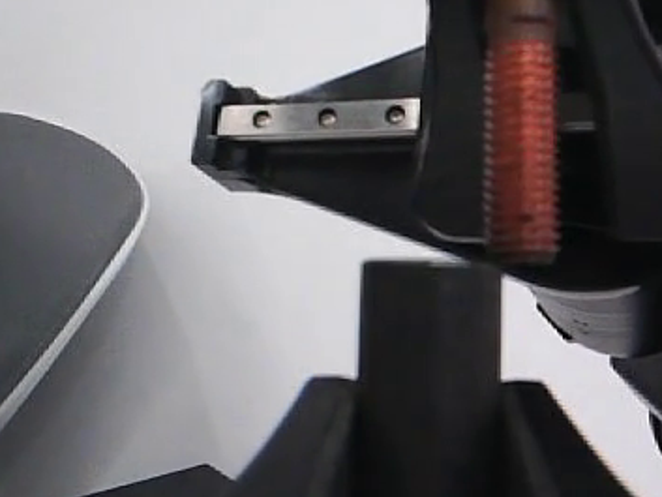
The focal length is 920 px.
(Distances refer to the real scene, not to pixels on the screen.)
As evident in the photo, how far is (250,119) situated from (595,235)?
7.5cm

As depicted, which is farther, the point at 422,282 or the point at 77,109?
the point at 77,109

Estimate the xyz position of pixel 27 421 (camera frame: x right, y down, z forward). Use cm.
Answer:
(-30.5, 17.2, 99.1)

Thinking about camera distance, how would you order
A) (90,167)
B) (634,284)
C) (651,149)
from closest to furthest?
1. (651,149)
2. (634,284)
3. (90,167)

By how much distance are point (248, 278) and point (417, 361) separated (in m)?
0.77

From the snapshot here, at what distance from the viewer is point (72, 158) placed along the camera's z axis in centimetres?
87.9

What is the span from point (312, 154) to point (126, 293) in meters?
0.77

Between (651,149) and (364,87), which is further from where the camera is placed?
(364,87)

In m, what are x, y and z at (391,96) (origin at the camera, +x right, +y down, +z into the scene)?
(0.012, -0.031, 0.185)

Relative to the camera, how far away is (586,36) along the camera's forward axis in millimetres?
118

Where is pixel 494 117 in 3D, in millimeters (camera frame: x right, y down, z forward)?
(22, -18, 122)

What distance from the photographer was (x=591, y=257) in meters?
0.18

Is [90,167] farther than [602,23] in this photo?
Yes

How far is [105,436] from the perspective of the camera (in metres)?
0.95

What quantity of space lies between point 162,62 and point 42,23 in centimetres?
15.7

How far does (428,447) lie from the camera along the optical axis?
10.4cm

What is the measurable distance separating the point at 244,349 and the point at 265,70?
0.847 feet

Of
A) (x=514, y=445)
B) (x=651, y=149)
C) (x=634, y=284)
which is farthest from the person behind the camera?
(x=634, y=284)

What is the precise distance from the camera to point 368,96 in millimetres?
187

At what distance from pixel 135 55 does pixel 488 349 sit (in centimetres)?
84.6

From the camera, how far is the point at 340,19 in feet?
2.58

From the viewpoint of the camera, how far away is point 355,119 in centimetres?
18.5

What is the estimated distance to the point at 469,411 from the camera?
0.10 m
